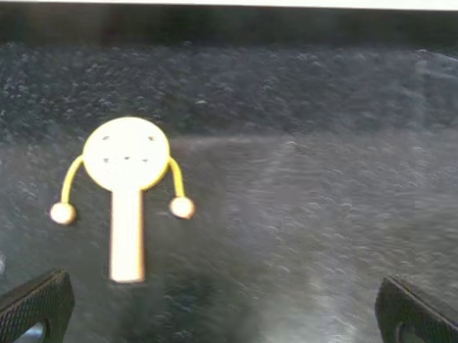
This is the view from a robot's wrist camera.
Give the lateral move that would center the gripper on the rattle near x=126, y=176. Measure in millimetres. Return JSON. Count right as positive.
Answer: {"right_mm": -62}
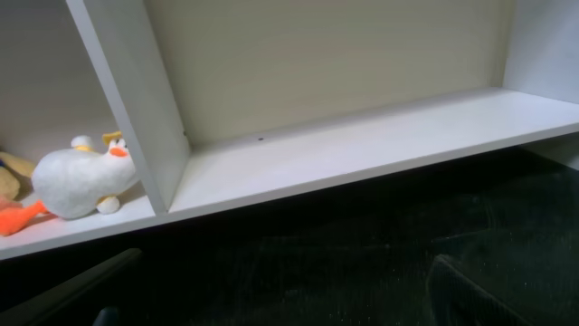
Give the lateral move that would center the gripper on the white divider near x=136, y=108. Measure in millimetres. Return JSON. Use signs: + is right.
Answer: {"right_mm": -150}
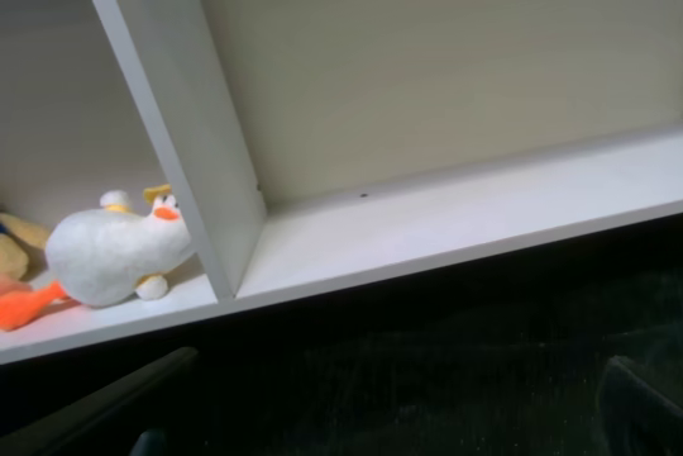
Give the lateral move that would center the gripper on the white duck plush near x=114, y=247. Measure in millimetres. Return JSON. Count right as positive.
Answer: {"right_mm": -220}
